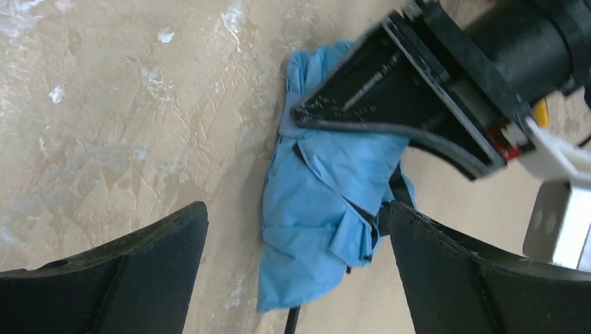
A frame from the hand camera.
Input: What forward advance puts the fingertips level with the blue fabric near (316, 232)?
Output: About 0.020 m, forward only.
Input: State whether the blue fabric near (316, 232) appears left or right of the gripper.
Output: I'd say right.
